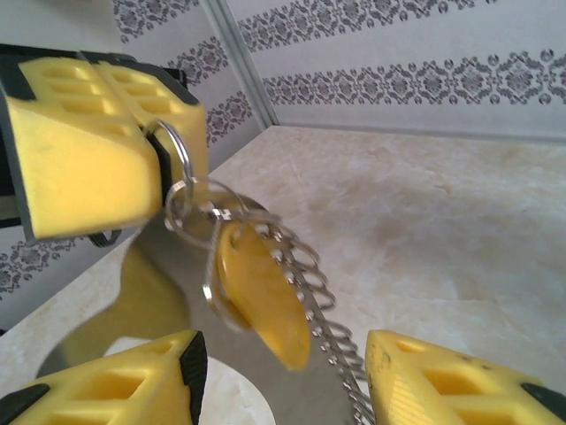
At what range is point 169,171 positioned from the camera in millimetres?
81

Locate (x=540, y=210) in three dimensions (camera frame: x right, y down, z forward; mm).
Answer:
(276, -6, 368)

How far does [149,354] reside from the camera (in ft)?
0.249

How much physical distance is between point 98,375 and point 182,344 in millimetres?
18

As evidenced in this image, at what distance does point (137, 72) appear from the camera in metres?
0.119

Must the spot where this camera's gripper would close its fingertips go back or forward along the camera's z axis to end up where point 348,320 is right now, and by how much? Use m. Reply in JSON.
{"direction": "forward", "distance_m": 0.268}

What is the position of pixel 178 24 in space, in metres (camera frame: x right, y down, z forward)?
(-0.221, -0.404, 0.726)

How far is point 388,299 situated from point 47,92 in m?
0.343

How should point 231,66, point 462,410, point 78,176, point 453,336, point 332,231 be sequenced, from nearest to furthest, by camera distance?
point 462,410
point 78,176
point 453,336
point 332,231
point 231,66

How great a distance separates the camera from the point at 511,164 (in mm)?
438

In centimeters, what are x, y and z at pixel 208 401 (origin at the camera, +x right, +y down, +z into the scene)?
(-7.6, 18.8, 35.1)

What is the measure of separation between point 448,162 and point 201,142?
1.537ft

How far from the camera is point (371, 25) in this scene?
1.802 ft

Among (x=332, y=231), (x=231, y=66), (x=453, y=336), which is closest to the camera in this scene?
(x=453, y=336)

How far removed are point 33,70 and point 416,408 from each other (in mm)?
125

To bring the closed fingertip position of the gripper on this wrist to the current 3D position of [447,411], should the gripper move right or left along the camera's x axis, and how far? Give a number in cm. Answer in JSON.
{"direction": "right", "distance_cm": 2.6}

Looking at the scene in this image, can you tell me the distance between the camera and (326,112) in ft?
2.475

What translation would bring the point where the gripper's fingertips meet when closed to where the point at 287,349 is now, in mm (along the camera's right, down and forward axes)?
(1, 4, 8)

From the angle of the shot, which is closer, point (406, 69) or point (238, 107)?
point (406, 69)

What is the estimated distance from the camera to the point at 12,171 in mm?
91

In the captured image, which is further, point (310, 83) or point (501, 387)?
point (310, 83)

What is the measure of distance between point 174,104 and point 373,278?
1.087ft

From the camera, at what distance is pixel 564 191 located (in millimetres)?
375

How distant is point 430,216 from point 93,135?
0.414 m

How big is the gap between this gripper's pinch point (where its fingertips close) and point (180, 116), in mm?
70

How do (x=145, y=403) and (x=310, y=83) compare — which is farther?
(x=310, y=83)

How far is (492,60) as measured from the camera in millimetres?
460
